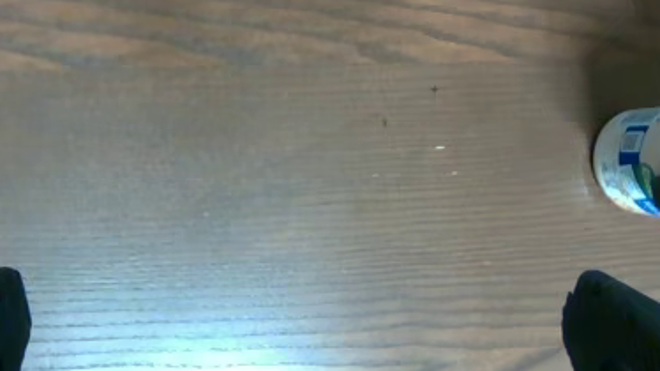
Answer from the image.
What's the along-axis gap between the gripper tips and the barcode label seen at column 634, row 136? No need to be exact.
223 millimeters
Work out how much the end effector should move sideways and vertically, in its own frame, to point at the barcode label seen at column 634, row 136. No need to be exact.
right 202 millimeters, down 95 millimeters
